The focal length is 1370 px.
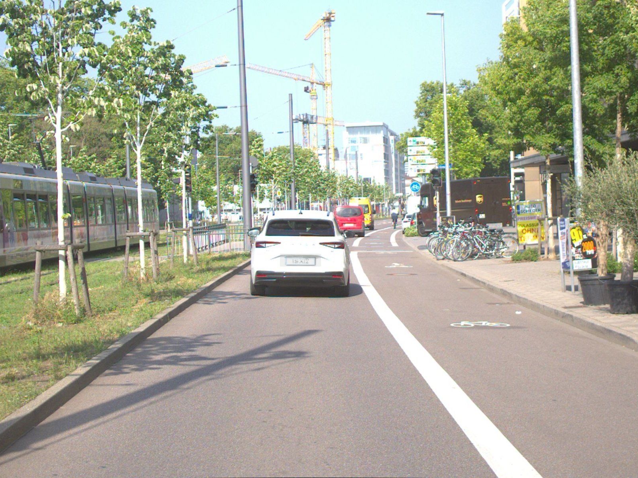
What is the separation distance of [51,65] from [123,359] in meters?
6.98

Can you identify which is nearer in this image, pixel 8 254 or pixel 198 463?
pixel 198 463

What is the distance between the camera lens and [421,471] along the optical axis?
26.8 ft

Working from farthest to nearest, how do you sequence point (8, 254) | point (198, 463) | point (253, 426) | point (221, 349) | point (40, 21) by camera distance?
point (8, 254)
point (40, 21)
point (221, 349)
point (253, 426)
point (198, 463)

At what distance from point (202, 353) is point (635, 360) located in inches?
182

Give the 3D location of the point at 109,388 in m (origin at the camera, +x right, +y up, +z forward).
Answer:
(-1.83, -1.29, 11.90)

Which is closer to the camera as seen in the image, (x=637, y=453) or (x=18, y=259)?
(x=637, y=453)

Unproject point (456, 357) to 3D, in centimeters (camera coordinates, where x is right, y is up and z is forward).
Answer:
(147, -126, 1461)

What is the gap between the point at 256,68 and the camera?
52468 mm

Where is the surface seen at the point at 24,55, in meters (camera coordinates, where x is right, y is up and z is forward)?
(-4.01, 2.48, 18.53)

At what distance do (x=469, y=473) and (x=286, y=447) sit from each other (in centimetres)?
146

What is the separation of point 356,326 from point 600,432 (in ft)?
30.2

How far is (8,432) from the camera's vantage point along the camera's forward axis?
892cm

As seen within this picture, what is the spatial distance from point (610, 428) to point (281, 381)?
11.9ft

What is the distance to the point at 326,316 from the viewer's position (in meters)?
20.4

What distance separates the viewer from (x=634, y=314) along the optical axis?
1798 cm

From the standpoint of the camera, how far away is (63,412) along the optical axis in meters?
10.4

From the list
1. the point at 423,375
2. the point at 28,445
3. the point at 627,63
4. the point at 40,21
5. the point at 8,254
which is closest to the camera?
the point at 28,445

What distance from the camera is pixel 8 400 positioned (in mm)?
10470

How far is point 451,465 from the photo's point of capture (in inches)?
329

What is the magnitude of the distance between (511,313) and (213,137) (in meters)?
19.2

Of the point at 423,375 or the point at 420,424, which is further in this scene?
the point at 423,375

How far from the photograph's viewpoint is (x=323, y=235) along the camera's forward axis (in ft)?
78.9
